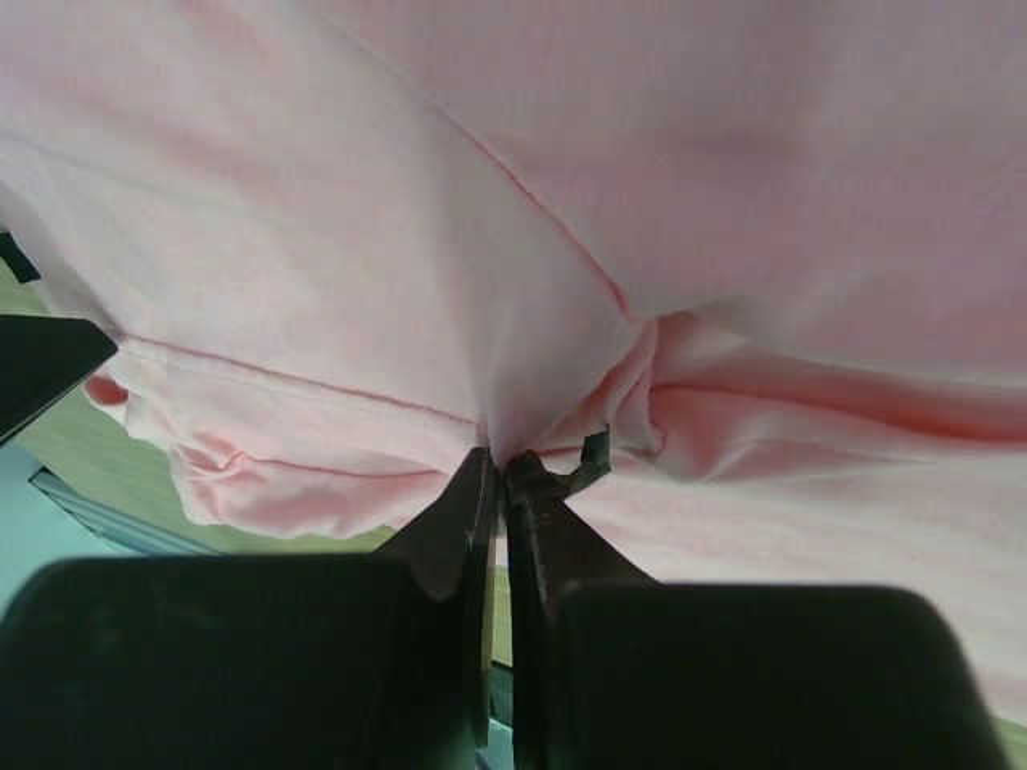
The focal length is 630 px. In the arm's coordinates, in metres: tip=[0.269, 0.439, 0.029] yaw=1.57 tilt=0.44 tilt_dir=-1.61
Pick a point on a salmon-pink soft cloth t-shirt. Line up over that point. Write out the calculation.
Salmon-pink soft cloth t-shirt: at (376, 239)
Spot straight below the gripper: (508, 452)
Offset right in the image: about -0.029 m
Offset up in the image: about 0.052 m
Image right, in the arm's axes = (cos(yaw), sin(yaw)) = (cos(1.57), sin(1.57)) = (0.001, 1.000)
Image up, in the arm's axes = (-sin(yaw), cos(yaw)) = (-1.000, 0.001)
Move = offset right * image right + offset up * image up = -0.029 * (0.001, 1.000) + 0.052 * (-1.000, 0.001) = (-0.052, -0.029) m
Goal = tip + move = (0.269, 0.439) + (-0.052, -0.029) = (0.217, 0.410) m
Distance to move = sqrt((-0.052)^2 + (-0.029)^2) = 0.060 m
Lined up already (within 0.02 m)? 0.060 >= 0.02, so no
